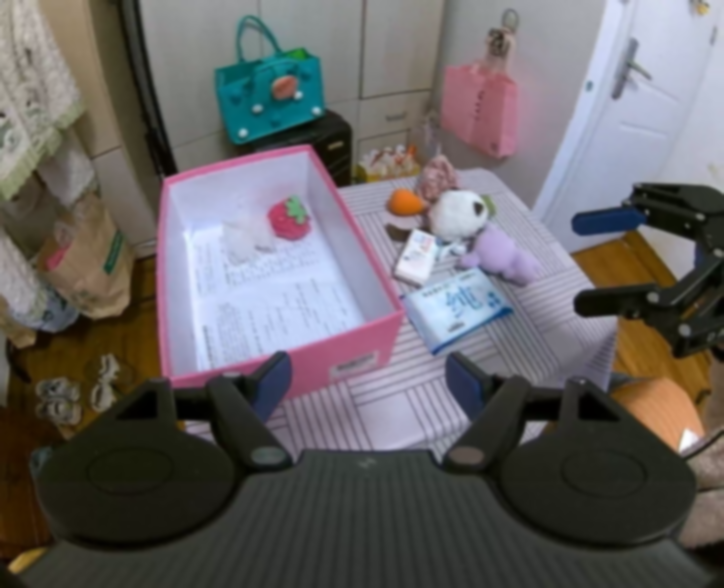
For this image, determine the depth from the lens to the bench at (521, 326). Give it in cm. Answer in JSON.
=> {"result_cm": 40.0}
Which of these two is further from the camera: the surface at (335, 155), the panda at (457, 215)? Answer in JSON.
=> {"result": "surface at (335, 155)"}
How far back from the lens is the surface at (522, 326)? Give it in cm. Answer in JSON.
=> {"result_cm": 40.0}
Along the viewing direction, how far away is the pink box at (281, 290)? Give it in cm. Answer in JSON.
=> {"result_cm": 40.8}
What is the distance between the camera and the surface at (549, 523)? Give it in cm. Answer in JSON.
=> {"result_cm": 3.8}
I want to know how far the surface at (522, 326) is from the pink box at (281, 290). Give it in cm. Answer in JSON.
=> {"result_cm": 31.1}
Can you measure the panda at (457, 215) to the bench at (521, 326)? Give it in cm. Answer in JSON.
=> {"result_cm": 16.9}
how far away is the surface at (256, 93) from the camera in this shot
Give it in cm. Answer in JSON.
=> {"result_cm": 76.2}
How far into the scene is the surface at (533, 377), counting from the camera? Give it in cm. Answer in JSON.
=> {"result_cm": 35.3}
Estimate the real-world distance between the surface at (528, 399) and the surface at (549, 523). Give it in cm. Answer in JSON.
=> {"result_cm": 5.1}
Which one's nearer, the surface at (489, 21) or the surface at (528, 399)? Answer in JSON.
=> {"result": "surface at (528, 399)"}
